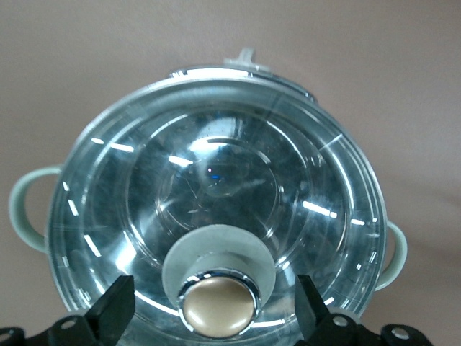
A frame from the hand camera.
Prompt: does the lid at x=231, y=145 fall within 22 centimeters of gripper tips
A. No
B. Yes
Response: B. Yes

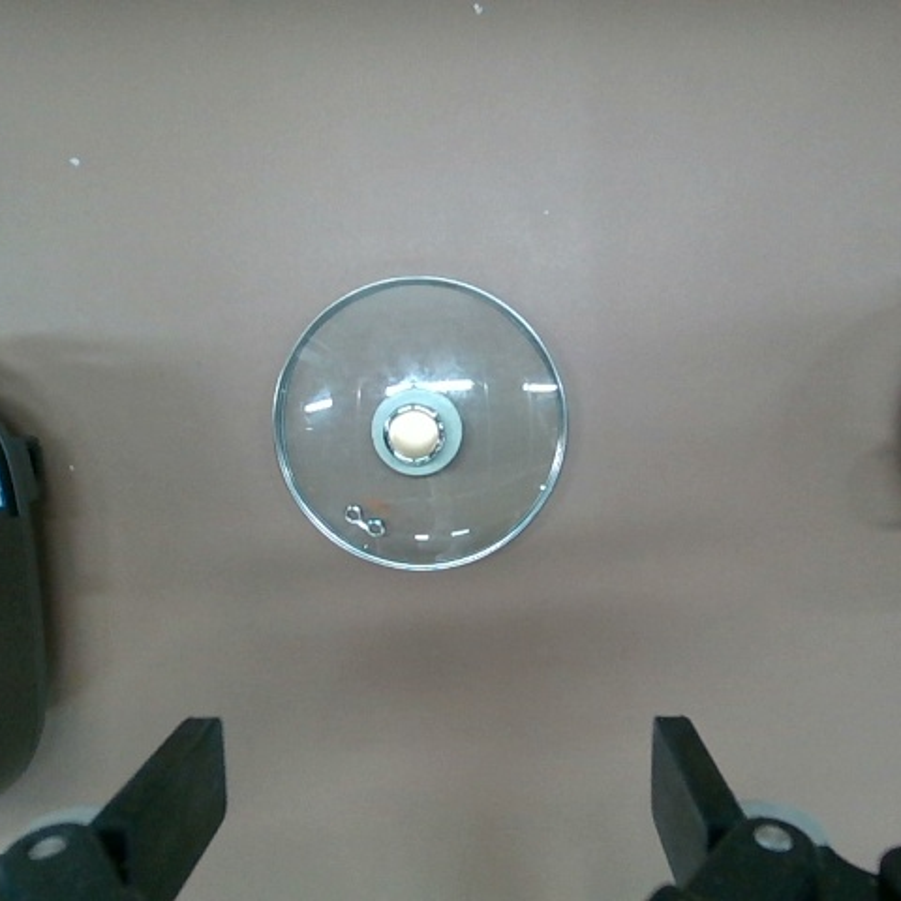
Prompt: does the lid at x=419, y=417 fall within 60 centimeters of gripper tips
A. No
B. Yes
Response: B. Yes

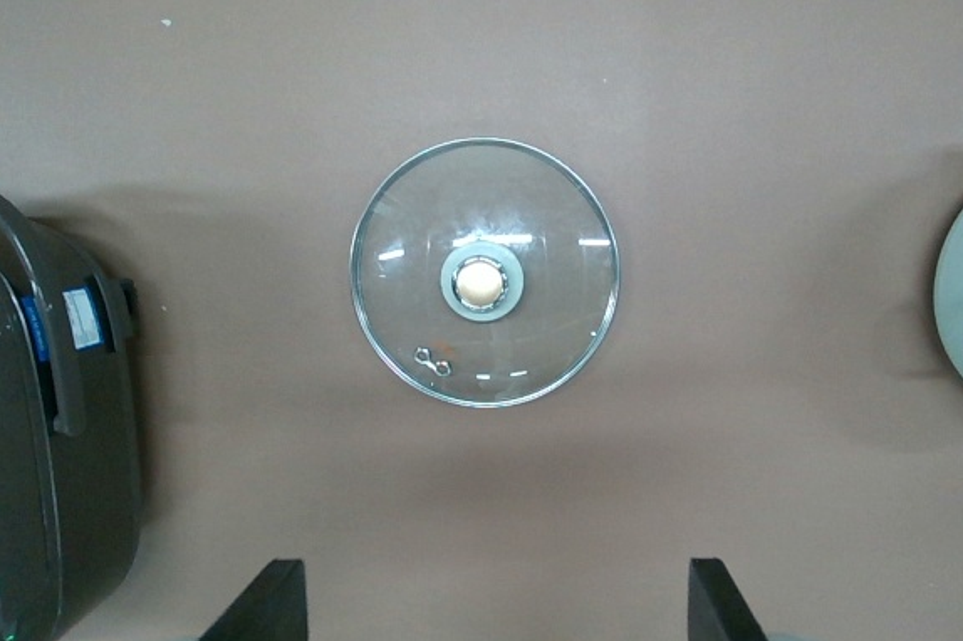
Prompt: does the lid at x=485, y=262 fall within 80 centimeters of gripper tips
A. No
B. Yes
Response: B. Yes

